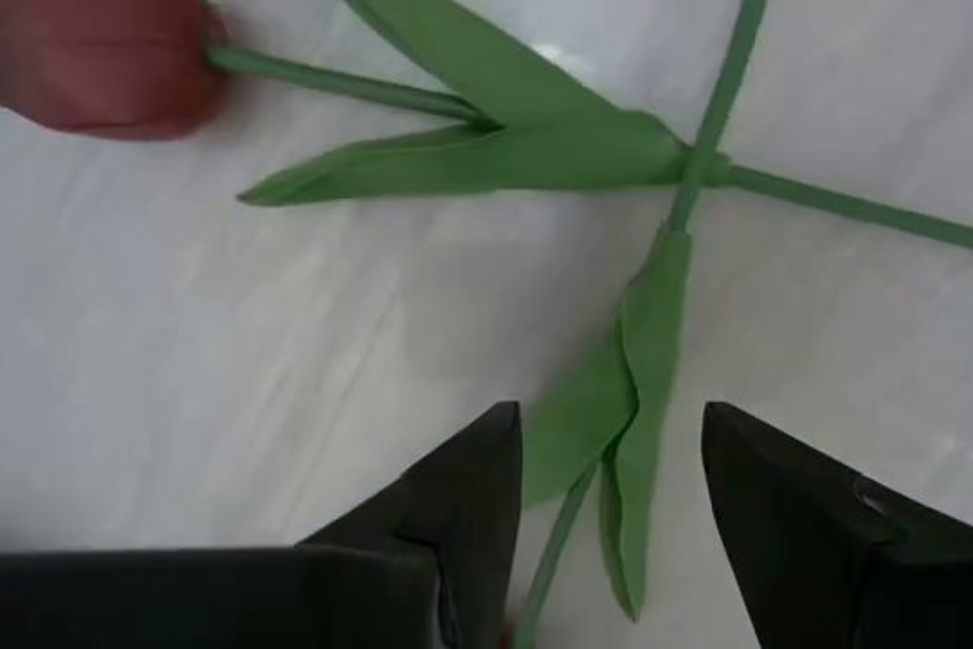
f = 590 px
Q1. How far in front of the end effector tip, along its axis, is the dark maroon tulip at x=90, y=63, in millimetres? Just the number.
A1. 25

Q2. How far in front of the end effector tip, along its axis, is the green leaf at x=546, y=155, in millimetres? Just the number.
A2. 33

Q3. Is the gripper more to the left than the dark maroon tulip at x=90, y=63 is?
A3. No

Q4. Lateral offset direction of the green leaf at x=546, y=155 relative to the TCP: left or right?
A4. left

